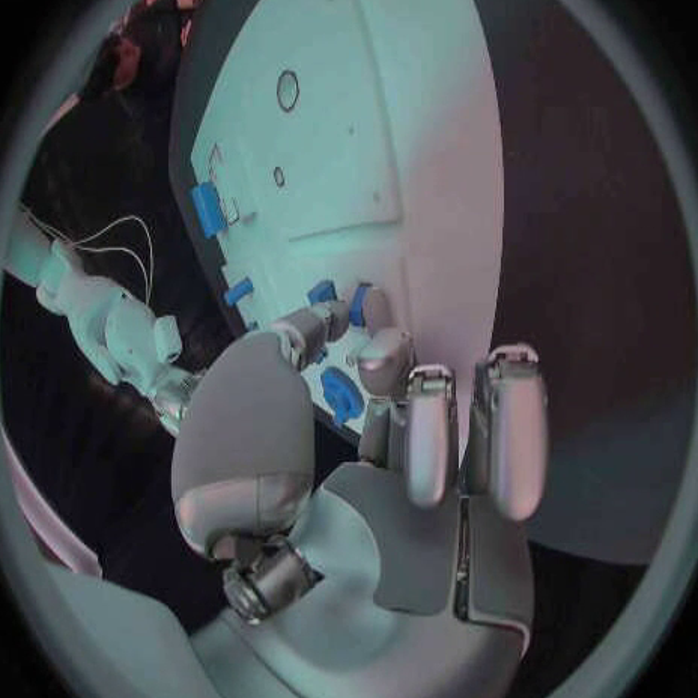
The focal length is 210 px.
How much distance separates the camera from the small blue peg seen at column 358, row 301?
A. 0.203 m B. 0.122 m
B
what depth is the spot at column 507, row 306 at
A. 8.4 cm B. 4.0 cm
A
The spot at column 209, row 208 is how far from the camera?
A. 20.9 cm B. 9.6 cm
A
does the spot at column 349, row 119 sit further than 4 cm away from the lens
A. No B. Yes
B
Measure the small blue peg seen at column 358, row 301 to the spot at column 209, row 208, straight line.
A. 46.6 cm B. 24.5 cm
B
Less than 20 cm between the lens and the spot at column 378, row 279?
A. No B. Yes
B
